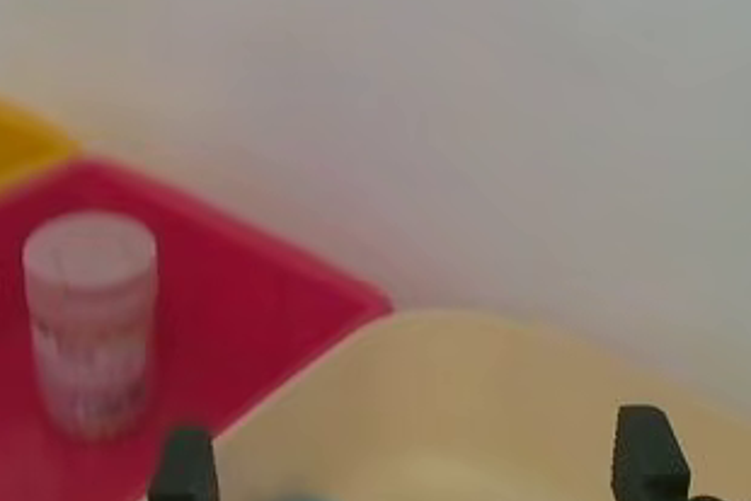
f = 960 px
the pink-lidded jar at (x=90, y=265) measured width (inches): 1.7
